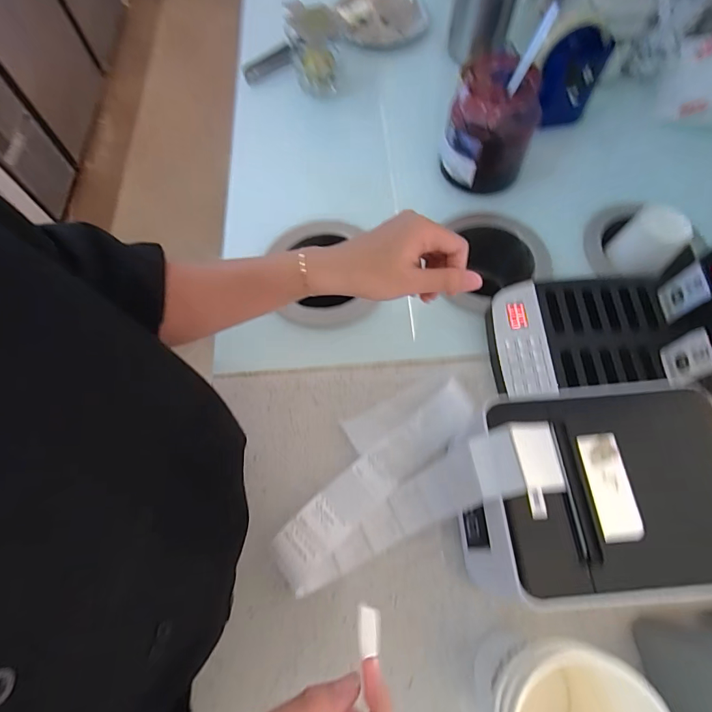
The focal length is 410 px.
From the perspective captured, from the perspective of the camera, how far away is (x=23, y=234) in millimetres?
235

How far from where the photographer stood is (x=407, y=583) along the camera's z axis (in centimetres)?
35.9

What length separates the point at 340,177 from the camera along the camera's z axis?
829 mm

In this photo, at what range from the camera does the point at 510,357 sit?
41.8cm

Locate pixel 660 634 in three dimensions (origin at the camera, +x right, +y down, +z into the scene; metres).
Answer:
(0.244, 0.223, 0.325)

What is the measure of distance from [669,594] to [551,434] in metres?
0.110

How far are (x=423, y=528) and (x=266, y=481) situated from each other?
0.504ft

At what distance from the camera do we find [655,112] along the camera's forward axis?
0.563 metres

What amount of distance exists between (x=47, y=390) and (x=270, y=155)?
2.177 ft

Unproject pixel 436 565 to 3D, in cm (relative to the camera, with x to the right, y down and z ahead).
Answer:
(7.1, 18.4, 36.1)

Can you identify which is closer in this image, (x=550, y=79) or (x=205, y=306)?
(x=205, y=306)

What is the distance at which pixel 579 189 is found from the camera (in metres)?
0.647

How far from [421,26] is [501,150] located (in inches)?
13.04

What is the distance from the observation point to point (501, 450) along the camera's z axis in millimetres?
278

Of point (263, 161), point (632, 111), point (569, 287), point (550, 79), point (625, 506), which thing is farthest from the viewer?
point (263, 161)

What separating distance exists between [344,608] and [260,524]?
10.3 cm

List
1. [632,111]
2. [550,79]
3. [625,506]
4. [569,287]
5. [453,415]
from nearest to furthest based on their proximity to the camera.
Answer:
[625,506], [453,415], [569,287], [550,79], [632,111]

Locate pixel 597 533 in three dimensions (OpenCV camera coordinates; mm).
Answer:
(154, 113, 258)

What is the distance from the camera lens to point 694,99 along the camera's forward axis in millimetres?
529

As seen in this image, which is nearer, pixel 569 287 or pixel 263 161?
pixel 569 287

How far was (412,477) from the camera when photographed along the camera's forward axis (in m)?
0.376

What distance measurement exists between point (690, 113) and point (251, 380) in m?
0.677

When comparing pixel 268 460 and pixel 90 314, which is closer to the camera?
pixel 90 314
